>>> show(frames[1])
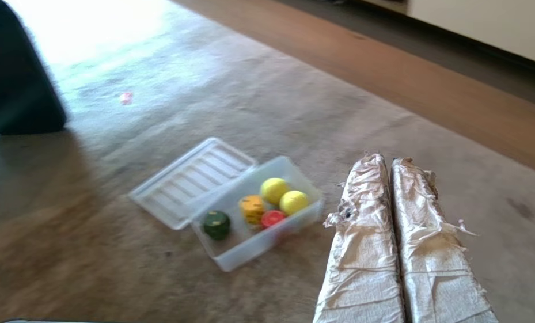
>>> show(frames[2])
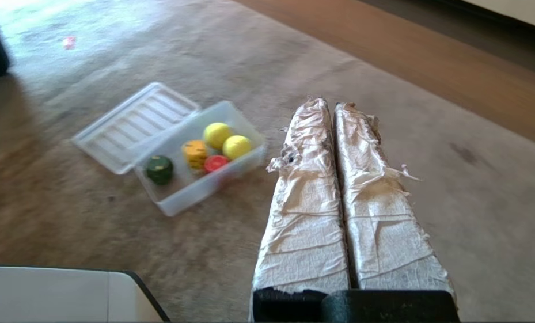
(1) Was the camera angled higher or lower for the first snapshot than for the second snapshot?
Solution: higher
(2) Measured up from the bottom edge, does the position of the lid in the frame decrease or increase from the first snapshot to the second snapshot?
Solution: increase
